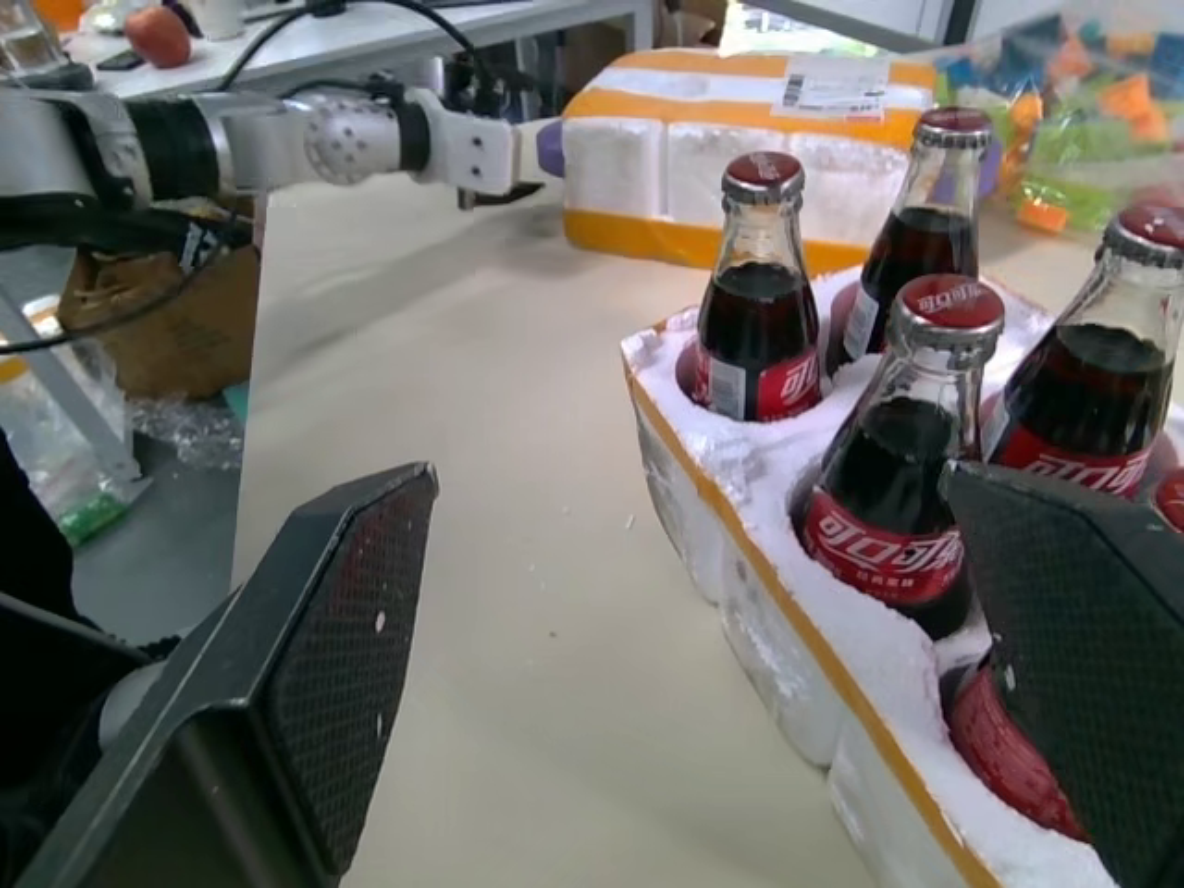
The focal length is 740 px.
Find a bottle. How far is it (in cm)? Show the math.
Pixel: (927, 235)
Endpoints: (881, 232), (975, 275)
Apparent span = sqrt((975 - 881)**2 + (275 - 232)**2) = 103 px
True span ~ 4.1 cm
Distance from the camera = focal length * true span / apparent span = 740 * 4.1 / 103 = 29.5 cm
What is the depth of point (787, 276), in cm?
26.2
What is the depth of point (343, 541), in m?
0.072
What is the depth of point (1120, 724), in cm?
6.8
